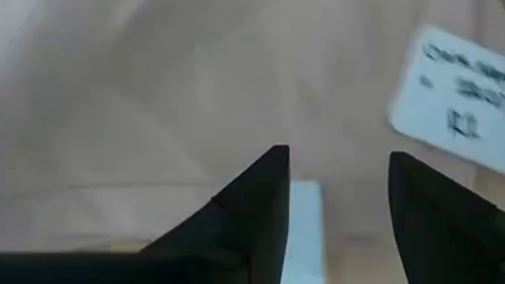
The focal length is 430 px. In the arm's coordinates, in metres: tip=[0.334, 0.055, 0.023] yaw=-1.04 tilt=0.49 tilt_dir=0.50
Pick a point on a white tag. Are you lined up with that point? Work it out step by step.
White tag: at (474, 105)
Spot straight below the gripper: (336, 162)
Error right in the image: about 0.041 m
Error up in the image: about 0.017 m
Image right, in the arm's axes = (cos(yaw), sin(yaw)) = (cos(-1.04), sin(-1.04)) = (0.506, -0.862)
Image up, in the arm's axes = (-sin(yaw), cos(yaw)) = (0.862, 0.506)
Move = error right * image right + error up * image up = 0.041 * (0.506, -0.862) + 0.017 * (0.862, 0.506) = (0.035, -0.027) m
Target = tip + move = (0.334, 0.055) + (0.035, -0.027) = (0.369, 0.028) m
Distance to move = sqrt(0.035^2 + (-0.027)^2) = 0.044 m
Lined up (within 0.02 m)? 0.044 >= 0.02, so no
